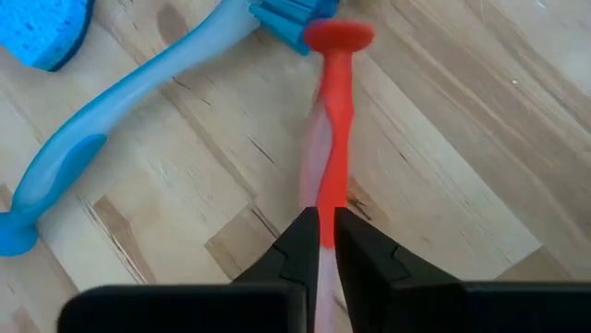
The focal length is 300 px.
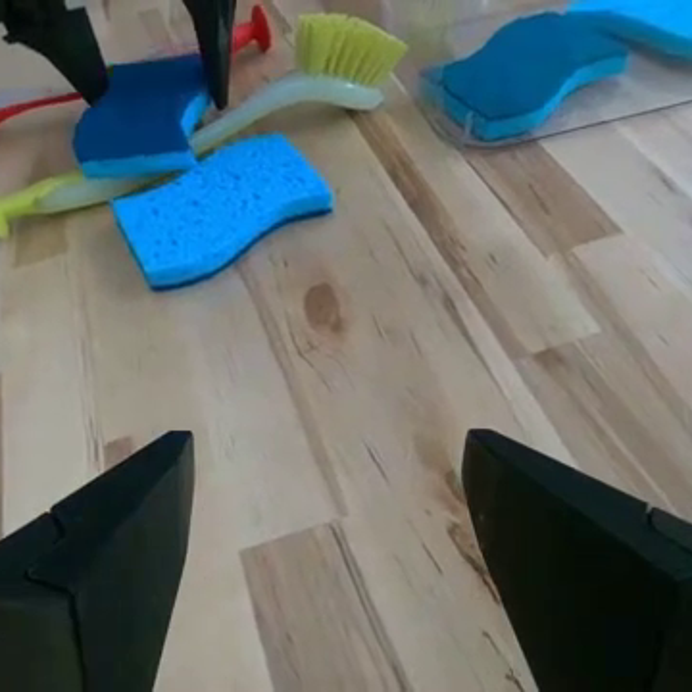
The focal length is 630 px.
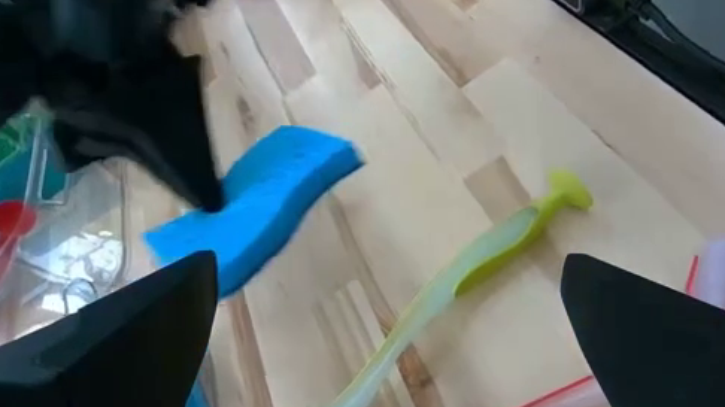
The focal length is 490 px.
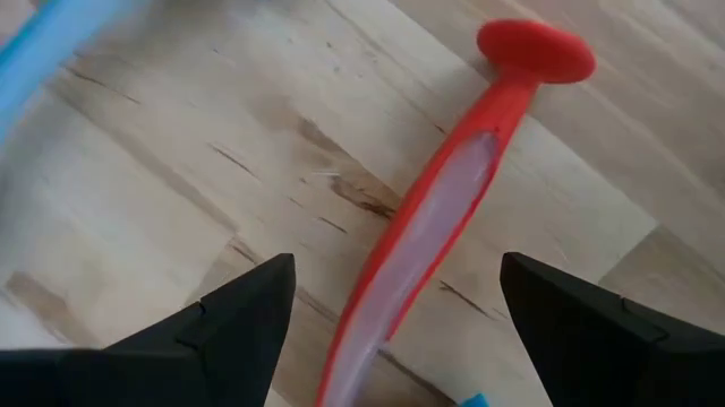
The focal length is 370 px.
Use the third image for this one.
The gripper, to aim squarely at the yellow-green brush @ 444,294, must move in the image down.
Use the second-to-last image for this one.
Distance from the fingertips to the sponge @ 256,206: 0.138 m.
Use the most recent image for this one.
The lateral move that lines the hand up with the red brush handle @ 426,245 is 0.003 m to the right.
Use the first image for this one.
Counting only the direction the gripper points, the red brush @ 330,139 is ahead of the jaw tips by 0.038 m.
